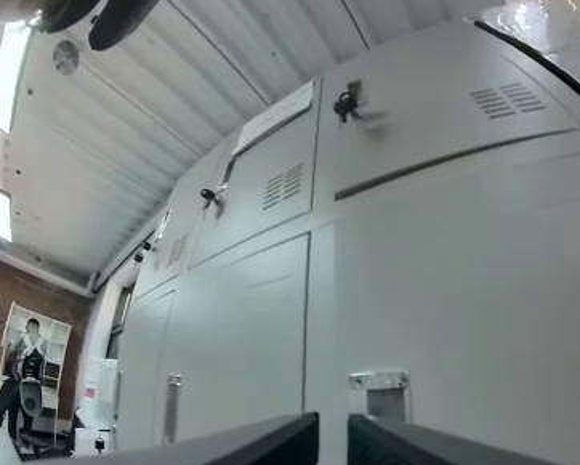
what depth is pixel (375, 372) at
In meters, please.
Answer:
0.138 meters from the camera.
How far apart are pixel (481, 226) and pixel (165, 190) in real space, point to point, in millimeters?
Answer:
Estimated: 2715 millimeters.
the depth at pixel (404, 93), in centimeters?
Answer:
Its depth is about 30.0 centimeters.
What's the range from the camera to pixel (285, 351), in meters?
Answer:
The camera is 0.195 meters from pixel (285, 351).
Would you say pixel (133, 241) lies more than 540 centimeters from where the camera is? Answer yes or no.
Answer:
no
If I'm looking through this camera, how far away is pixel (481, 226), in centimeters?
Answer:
Roughly 14.6 centimeters from the viewpoint.
